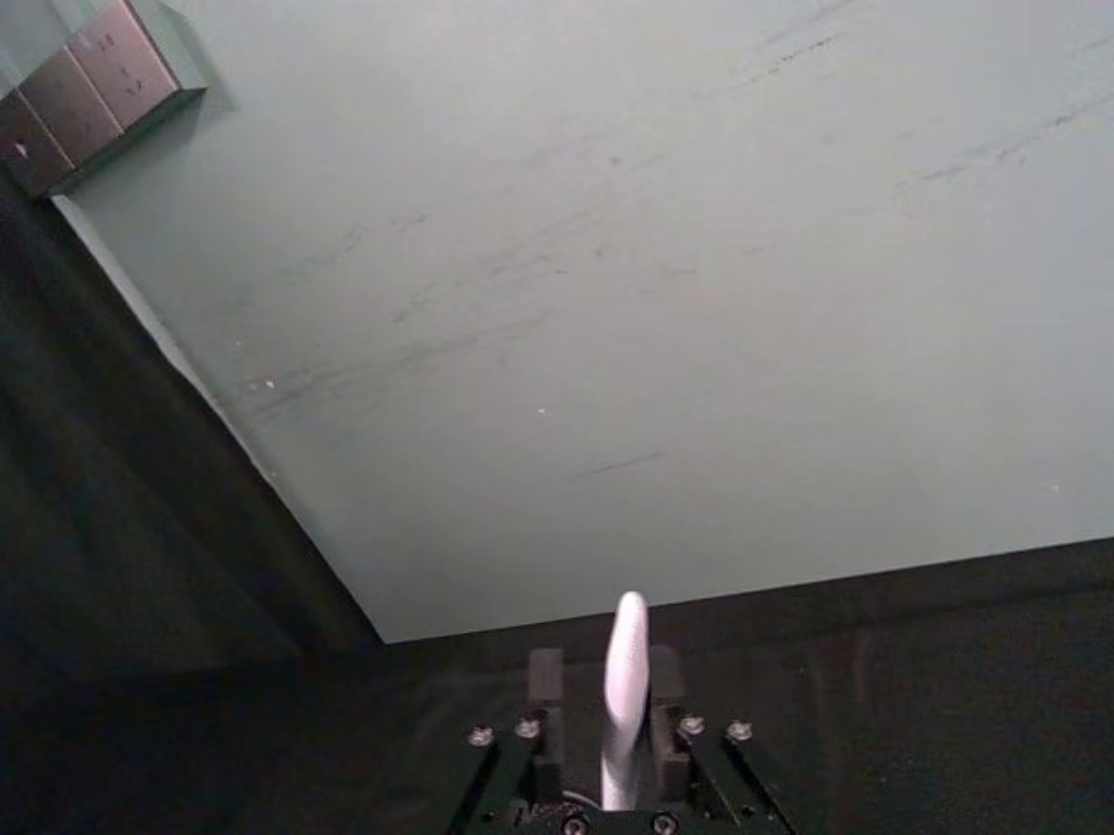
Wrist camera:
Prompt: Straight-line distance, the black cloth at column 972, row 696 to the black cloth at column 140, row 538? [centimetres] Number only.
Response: 88.4

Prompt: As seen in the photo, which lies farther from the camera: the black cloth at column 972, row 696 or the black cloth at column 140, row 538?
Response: black cloth at column 140, row 538

